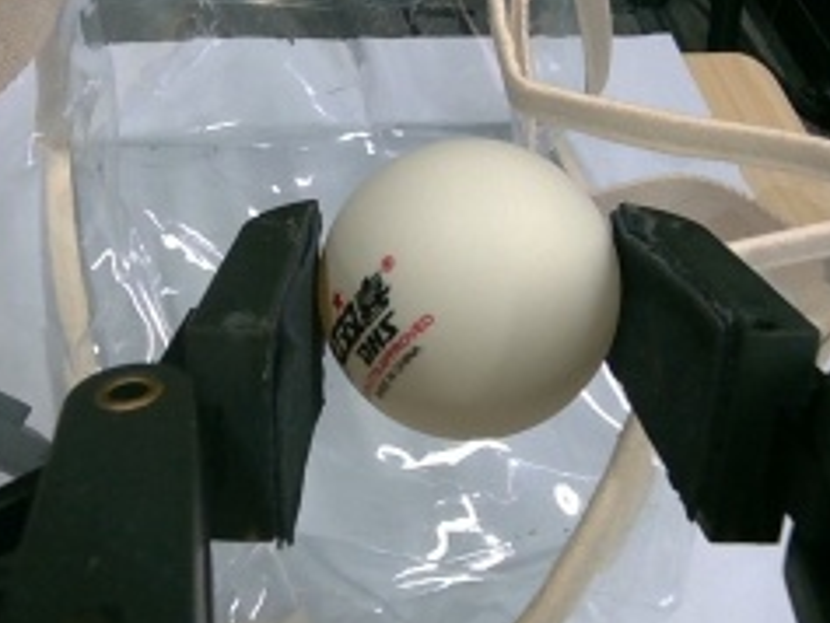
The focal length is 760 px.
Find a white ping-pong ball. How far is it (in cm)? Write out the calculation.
Location: (471, 285)
Endpoints: (320, 288), (618, 288)
Apparent span = 618 - 320 = 298 px
Real span ≈ 3.5 cm
Distance from the camera = focal length * real span / apparent span = 760 * 3.5 / 298 = 8.9 cm
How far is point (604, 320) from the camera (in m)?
0.088
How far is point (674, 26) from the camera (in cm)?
150.5
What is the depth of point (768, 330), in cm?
6.9
